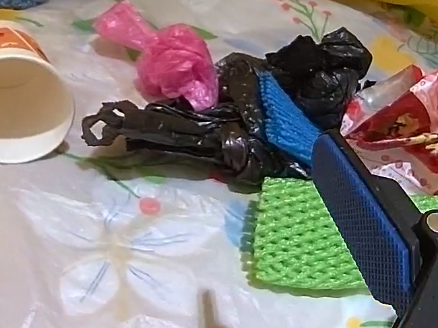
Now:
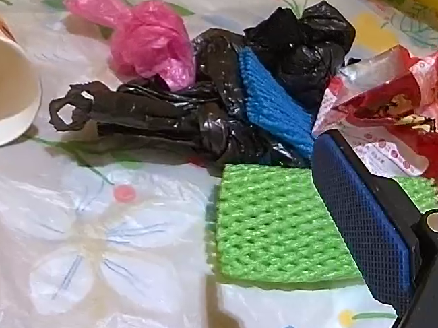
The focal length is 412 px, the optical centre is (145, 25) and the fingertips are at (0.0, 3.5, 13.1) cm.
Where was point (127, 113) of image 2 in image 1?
[155, 130]
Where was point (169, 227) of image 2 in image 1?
[190, 237]
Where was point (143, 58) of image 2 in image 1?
[169, 80]
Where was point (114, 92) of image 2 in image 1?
[142, 111]
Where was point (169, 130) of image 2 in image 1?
[193, 146]
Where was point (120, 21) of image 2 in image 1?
[148, 45]
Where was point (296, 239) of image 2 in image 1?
[326, 249]
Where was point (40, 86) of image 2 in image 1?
[72, 105]
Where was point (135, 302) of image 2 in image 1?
[156, 305]
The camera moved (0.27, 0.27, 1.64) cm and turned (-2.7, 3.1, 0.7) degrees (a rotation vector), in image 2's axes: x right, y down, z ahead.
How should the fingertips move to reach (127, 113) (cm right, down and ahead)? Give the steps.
Match in image 1: (155, 130)
Lens distortion: small
Without the rotation = (155, 130) rotated by (2.7, -3.1, -0.7) degrees = (134, 110)
Shift in x = 134 - 127 = 7 px, too small to triangulate
Depth ≈ 19.8 cm
Right of the camera = (x - centre x) * depth / focal length = (127 - 145) * 19.8 / 412 = -0.9 cm
Down from the camera = (y - centre y) * depth / focal length = (113 - 25) * 19.8 / 412 = 4.2 cm
From the fingertips = (right, down, depth) - fingertips = (-0.9, 4.2, 19.8) - (0.0, 3.5, 13.1) = (-0.9, 0.7, 6.7) cm
Between the fingers? no
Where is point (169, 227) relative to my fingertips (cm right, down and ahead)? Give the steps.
Match in image 1: (190, 237)
Lens distortion: too large to triangulate
Depth ≈ 19.0 cm
Right of the camera ≈ 1.2 cm
Down from the camera ≈ 10.2 cm
From the fingertips = (right, down, depth) - fingertips = (1.2, 10.2, 19.0) - (0.0, 3.5, 13.1) = (1.2, 6.7, 5.9) cm
Between the fingers? no
